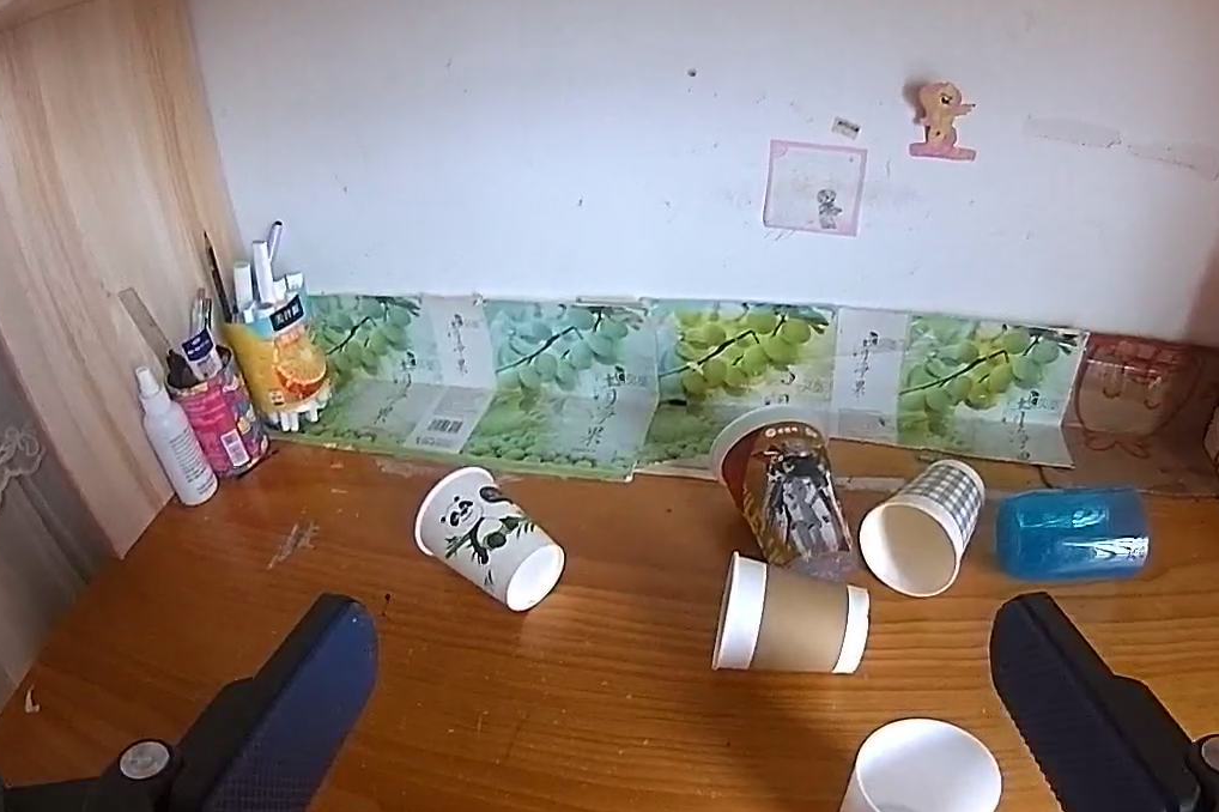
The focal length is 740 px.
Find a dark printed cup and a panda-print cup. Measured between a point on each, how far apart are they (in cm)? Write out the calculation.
Dark printed cup: at (786, 494), depth ≈ 47.3 cm
Panda-print cup: at (490, 538), depth ≈ 46.3 cm
Difference across the image ≈ 19.5 cm
Depth difference = 47.3 − 46.3 = 1.0 cm
Distance = √(difference across the image² + depth difference²) = √(19.5² + 1.0²) = 19.5 cm
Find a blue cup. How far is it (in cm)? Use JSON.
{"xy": [1072, 532], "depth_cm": 44.8}
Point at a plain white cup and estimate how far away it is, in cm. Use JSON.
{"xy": [917, 799], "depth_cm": 29.2}
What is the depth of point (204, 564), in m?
0.51
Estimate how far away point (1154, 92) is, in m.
0.44
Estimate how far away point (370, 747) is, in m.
0.39
